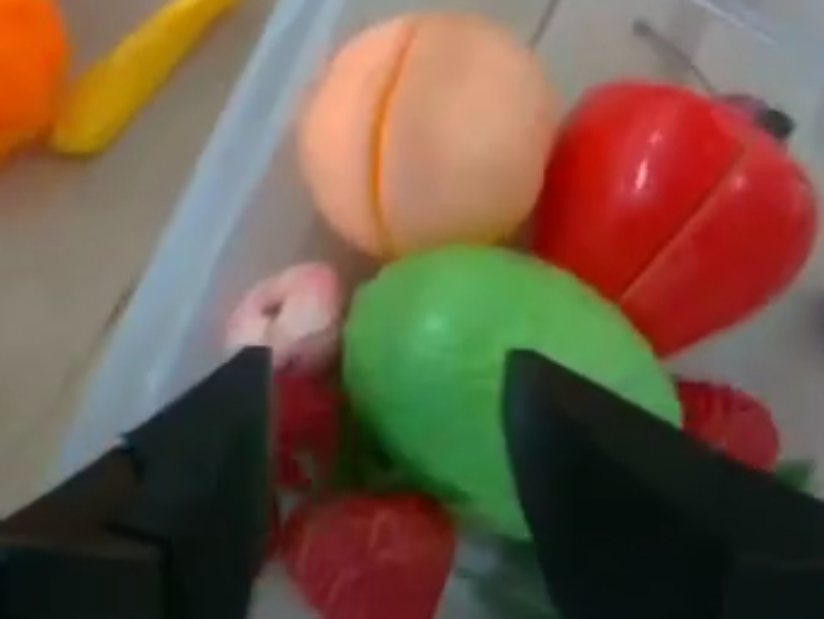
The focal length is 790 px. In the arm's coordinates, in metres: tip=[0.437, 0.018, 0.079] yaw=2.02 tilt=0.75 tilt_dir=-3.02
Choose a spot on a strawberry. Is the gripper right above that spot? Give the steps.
Strawberry: at (368, 547)
Going straight down, the gripper lands at: (312, 419)
Gap right in the picture ~ 0.009 m
Gap up in the picture ~ -0.022 m
Picture right, in the arm's axes = (cos(yaw), sin(yaw)) = (cos(2.02), sin(2.02)) = (-0.434, 0.901)
Picture up, in the arm's axes = (-sin(yaw), cos(yaw)) = (-0.901, -0.434)
Move = gap right * picture right + gap up * picture up = 0.009 * (-0.434, 0.901) + (-0.022) * (-0.901, -0.434) = (0.016, 0.018) m
Goal = tip + move = (0.437, 0.018) + (0.016, 0.018) = (0.453, 0.036) m
Length of the move = sqrt(0.016**2 + 0.018**2) = 0.024 m
Lined up (within 0.02 m)? 0.024 >= 0.02, so no
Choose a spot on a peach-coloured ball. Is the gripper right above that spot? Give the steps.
Peach-coloured ball: at (433, 102)
Going straight down, the gripper lands at: (312, 419)
Gap right in the picture ~ 0.017 m
Gap up in the picture ~ 0.055 m
Picture right, in the arm's axes = (cos(yaw), sin(yaw)) = (cos(2.02), sin(2.02)) = (-0.434, 0.901)
Picture up, in the arm's axes = (-sin(yaw), cos(yaw)) = (-0.901, -0.434)
Move = gap right * picture right + gap up * picture up = 0.017 * (-0.434, 0.901) + 0.055 * (-0.901, -0.434) = (-0.057, -0.009) m
Goal = tip + move = (0.437, 0.018) + (-0.057, -0.009) = (0.380, 0.009) m
Length of the move = sqrt((-0.057)**2 + (-0.009)**2) = 0.058 m
Lined up (within 0.02 m)? 0.058 >= 0.02, so no
